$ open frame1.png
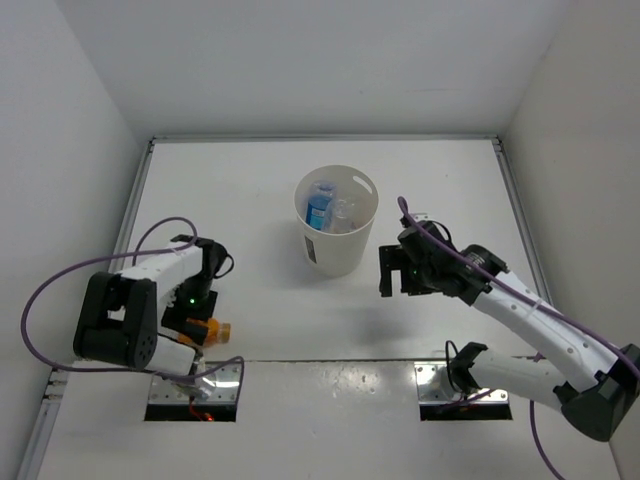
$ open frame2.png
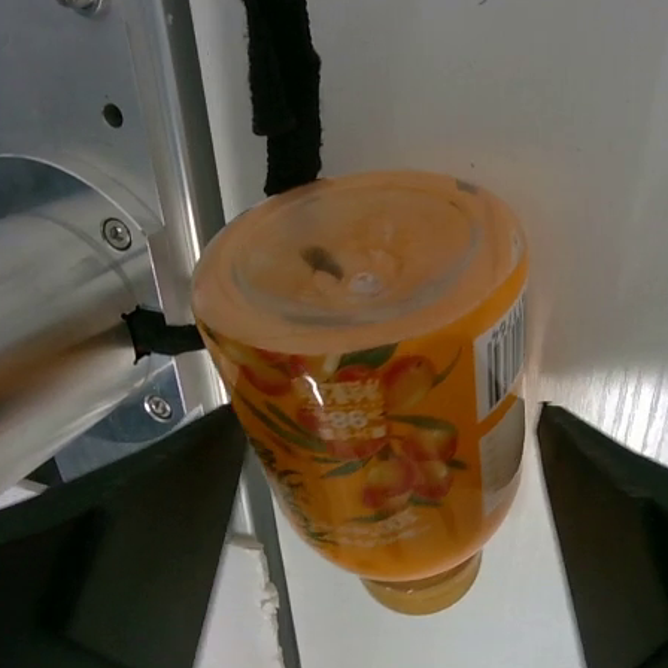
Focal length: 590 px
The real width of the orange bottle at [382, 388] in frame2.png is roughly 5.4 cm.
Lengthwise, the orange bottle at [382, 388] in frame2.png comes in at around 8.4 cm.
